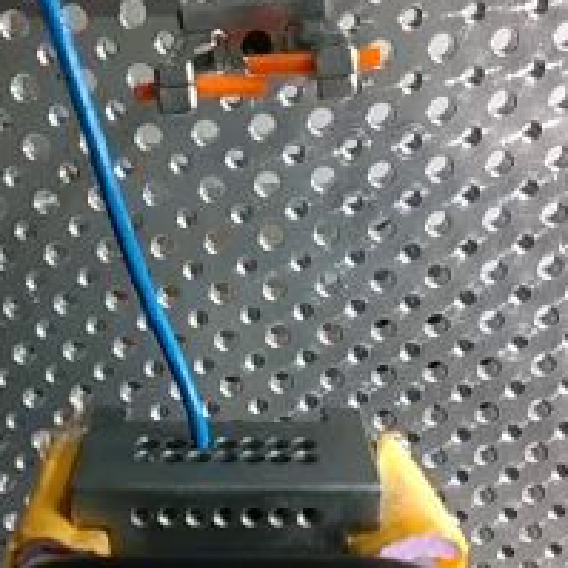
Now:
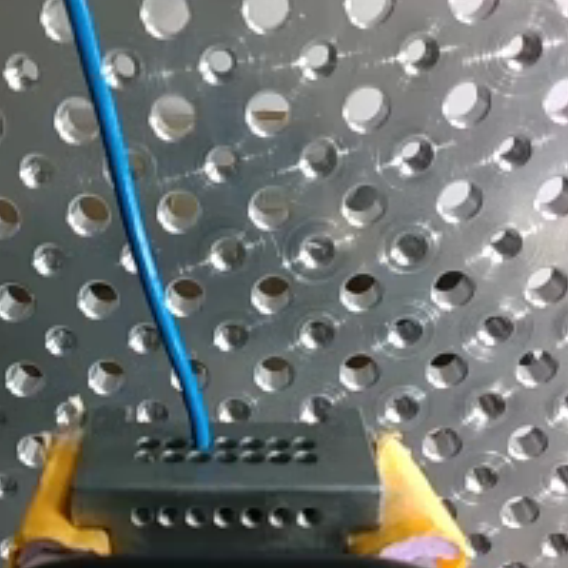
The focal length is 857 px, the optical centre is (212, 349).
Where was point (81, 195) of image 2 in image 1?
[227, 375]
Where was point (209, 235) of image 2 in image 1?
[298, 393]
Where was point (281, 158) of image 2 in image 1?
[337, 353]
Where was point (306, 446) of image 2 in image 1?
on the gripper
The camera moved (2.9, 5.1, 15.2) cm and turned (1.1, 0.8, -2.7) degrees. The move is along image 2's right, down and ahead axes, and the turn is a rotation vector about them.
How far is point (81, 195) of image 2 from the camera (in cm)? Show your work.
In image 1: (227, 375)
Lens distortion: small
With the camera's turn undone = (227, 375) rotated by (-1.1, -0.8, 2.7) degrees = (213, 392)
Disparity in y = 392 - 195 = 197 px
Pixels from centre = 392 - 349 = 43 px
Depth = (focal length * move down - pixels from centre * move ahead) / disparity = (857 * 5.1 - 43 * 15.2) / 197 = (4370.7 - 653.6) / 197 = 3717.1 / 197 = 18.9 cm
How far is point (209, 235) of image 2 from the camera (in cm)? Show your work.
In image 1: (298, 393)
Lens distortion: small
With the camera's turn undone = (298, 393) rotated by (-1.1, -0.8, 2.7) degrees = (283, 413)
Disparity in y = 413 - 235 = 178 px
Pixels from centre = 413 - 349 = 64 px
Depth = (focal length * move down - pixels from centre * move ahead) / disparity = (857 * 5.1 - 64 * 15.2) / 178 = (4370.7 - 972.8) / 178 = 3397.9 / 178 = 19.1 cm
